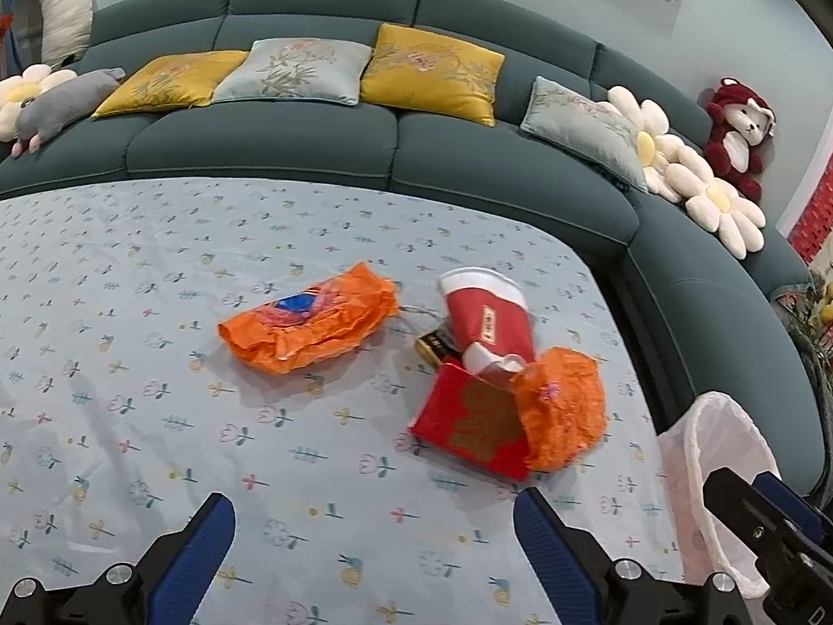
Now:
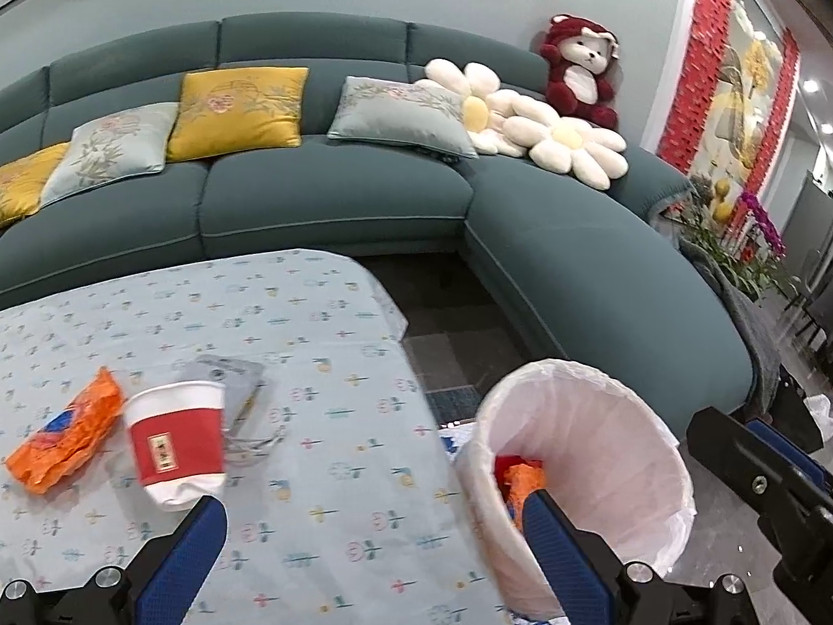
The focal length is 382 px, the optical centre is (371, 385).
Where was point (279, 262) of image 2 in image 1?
[517, 231]
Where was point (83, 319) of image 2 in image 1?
[311, 211]
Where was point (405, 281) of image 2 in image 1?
hidden
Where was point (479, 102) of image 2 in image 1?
[649, 139]
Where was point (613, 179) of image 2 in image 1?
[749, 251]
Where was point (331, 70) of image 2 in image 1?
[522, 65]
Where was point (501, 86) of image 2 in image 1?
[669, 130]
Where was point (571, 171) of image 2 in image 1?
[717, 232]
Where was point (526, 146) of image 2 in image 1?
[683, 195]
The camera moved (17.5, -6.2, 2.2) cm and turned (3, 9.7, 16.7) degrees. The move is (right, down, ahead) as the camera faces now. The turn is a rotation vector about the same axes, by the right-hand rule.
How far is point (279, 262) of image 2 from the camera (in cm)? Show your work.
Same point in image 1: (517, 231)
Lens distortion: too large to triangulate
Estimated depth ≈ 47.8 cm
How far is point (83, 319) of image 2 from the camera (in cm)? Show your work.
Same point in image 1: (311, 211)
Lens distortion: too large to triangulate
Estimated depth ≈ 38.3 cm
